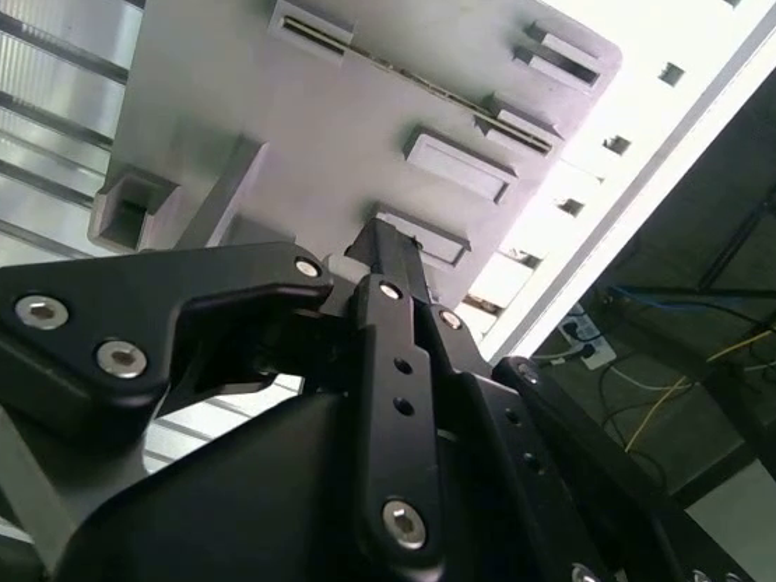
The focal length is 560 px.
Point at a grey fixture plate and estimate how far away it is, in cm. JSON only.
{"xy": [216, 83], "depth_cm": 27.7}
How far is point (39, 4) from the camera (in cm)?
26.5
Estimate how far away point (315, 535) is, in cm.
6.8
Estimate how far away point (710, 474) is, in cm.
158.0
